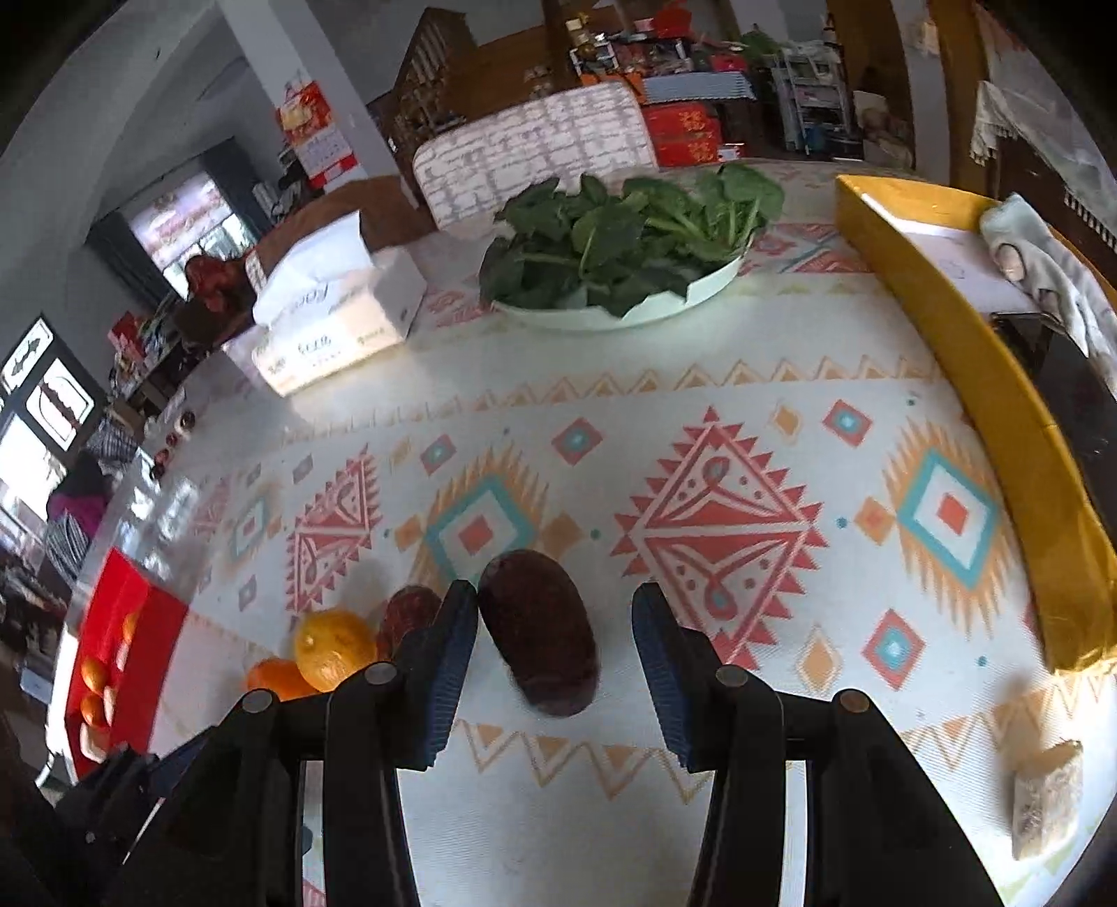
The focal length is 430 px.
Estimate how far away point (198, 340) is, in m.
2.374
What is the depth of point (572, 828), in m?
0.093
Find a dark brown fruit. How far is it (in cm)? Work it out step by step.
Location: (533, 609)
Edge pixels: (500, 653), (585, 611)
Span in pixels = sqrt((585 - 500)^2 + (653 - 611)^2) = 95 px
Real span: about 2.5 cm
Depth = focal length * real span / span in pixels = 430 * 2.5 / 95 = 11.3 cm
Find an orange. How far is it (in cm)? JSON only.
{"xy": [335, 644], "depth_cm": 12.6}
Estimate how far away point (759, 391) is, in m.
0.162
